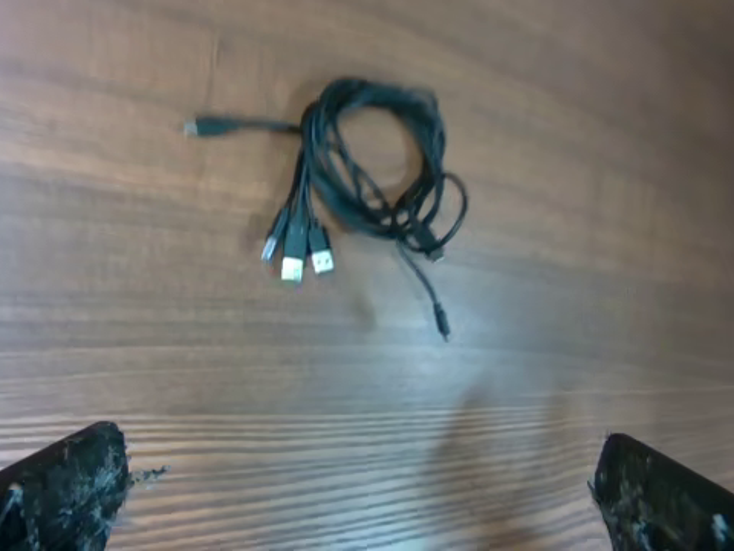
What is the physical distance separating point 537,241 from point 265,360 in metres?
0.264

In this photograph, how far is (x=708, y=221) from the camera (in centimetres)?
60.5

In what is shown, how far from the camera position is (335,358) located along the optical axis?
1.086ft

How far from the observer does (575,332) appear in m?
0.465

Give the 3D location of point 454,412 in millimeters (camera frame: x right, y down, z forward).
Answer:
(69, 107, 386)

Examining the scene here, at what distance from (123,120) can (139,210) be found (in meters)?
0.049

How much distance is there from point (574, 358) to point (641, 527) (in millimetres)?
412

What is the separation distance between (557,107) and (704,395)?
1.332 feet

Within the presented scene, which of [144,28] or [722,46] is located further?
[722,46]

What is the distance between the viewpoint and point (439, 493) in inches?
14.85

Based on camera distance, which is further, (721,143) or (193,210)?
(721,143)

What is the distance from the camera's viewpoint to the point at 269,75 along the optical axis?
30.9cm

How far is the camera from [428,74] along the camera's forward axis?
0.375 metres

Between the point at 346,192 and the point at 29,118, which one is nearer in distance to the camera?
the point at 29,118

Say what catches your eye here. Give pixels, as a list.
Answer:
- cables (360,170)

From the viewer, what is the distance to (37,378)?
24.3cm

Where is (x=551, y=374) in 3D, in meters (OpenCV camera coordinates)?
(0.166, 0.089, 0.446)

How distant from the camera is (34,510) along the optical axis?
70mm
